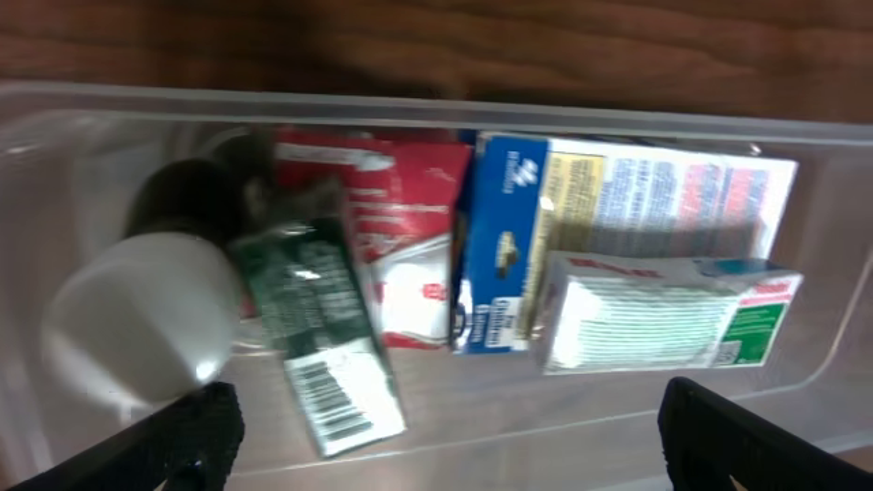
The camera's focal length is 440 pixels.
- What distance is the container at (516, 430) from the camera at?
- 270 mm
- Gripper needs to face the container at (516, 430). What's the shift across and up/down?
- 47 mm to the right, 147 mm down
